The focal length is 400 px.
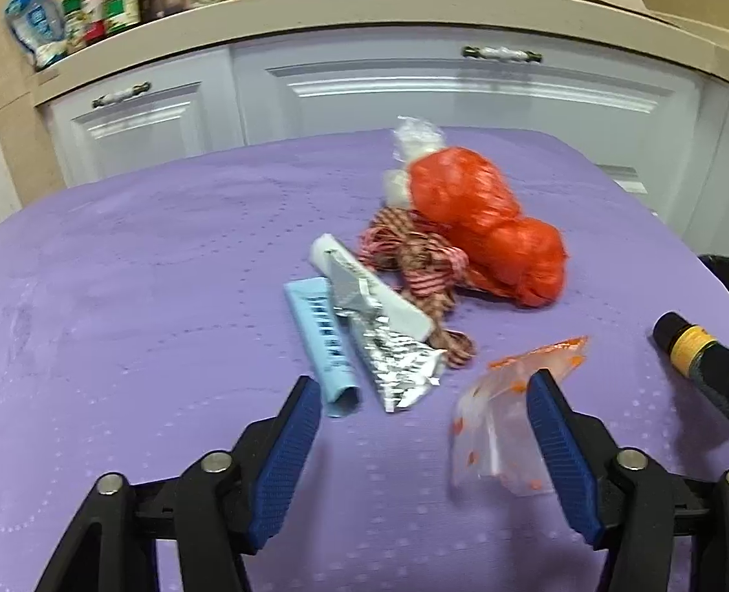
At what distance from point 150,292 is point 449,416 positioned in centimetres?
19.8

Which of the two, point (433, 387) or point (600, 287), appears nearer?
point (433, 387)

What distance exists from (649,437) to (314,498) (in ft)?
0.470

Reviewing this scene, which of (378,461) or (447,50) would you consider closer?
(378,461)

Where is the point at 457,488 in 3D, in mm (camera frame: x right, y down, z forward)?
(33, 73, 135)

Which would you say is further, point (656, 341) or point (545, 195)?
point (545, 195)

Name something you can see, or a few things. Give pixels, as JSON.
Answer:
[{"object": "clear orange-printed plastic wrapper", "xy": [497, 418]}]

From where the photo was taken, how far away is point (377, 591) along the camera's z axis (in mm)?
108

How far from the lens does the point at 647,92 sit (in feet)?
1.559

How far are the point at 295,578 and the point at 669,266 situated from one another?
0.281 meters

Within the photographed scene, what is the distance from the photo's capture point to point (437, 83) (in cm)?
51.7

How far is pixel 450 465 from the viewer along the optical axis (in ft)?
0.465

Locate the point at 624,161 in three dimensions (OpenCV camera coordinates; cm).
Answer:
(46.4, -24.5, 57.6)

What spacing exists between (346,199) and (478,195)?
0.145m

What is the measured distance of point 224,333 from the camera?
20.3 centimetres

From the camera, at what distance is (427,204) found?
18.7 cm

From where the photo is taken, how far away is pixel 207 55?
0.474 meters

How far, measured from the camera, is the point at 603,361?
0.166m
